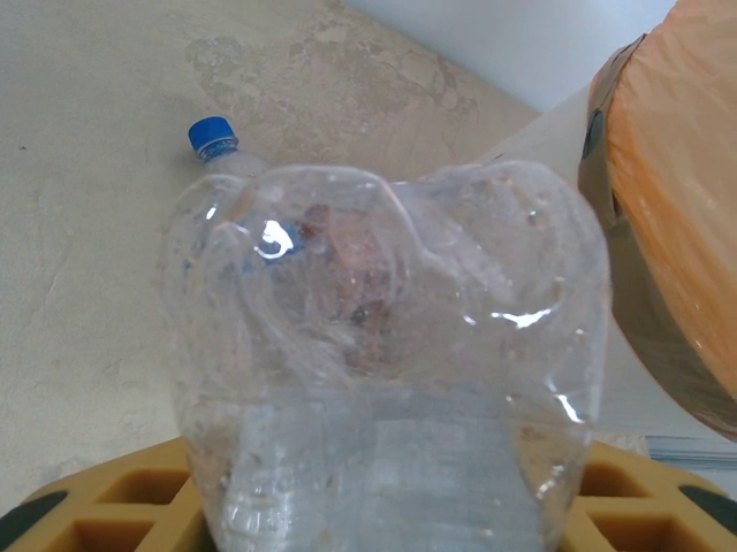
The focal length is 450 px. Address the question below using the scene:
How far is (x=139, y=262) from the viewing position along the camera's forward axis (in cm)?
29.2

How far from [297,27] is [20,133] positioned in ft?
0.897

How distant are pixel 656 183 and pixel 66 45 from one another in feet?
1.200

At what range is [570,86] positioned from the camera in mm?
682

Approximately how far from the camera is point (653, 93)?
0.209m

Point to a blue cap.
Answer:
[211, 136]

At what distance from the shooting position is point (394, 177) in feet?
1.527

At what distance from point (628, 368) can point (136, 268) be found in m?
0.295

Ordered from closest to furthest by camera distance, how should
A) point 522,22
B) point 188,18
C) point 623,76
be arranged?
point 623,76 < point 188,18 < point 522,22

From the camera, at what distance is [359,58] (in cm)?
48.6

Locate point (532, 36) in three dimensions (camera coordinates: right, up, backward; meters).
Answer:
(0.221, 0.311, -0.583)

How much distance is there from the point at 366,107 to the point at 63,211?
0.304 m

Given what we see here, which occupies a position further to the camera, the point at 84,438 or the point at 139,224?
the point at 139,224

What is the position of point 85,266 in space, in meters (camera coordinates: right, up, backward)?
(-0.170, 0.004, -0.272)

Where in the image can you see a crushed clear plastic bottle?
(392, 380)

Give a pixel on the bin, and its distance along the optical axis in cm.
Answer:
(679, 207), 19.1 cm

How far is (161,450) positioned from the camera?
0.078 metres

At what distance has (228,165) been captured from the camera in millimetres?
305

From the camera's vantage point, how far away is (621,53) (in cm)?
26.1

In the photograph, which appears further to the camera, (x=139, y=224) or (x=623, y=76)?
(x=139, y=224)
